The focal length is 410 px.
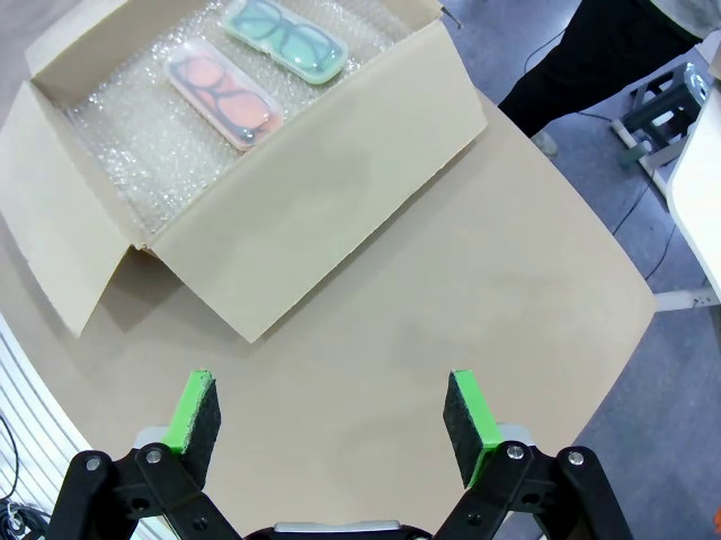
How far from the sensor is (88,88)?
359mm

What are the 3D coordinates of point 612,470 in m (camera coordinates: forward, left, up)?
(1.337, -1.049, -0.806)

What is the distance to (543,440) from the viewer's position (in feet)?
1.318

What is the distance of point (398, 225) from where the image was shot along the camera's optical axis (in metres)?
0.411

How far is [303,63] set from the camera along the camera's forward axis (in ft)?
1.287

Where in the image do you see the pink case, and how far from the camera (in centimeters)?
[223, 100], 39.5 centimeters

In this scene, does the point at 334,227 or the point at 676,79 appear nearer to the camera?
the point at 334,227

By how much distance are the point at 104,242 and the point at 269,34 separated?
11.36 inches

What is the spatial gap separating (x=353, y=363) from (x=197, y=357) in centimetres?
15.2

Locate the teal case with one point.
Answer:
(283,37)

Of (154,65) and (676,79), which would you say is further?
(676,79)

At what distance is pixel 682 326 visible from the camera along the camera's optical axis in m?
1.475

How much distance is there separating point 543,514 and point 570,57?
0.926 metres

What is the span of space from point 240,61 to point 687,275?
2045mm

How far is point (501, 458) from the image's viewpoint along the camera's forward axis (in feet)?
0.301

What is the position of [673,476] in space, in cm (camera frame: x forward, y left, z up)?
(137.8, -151.2, -96.3)

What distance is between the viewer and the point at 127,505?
0.267 feet

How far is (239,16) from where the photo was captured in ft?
1.303
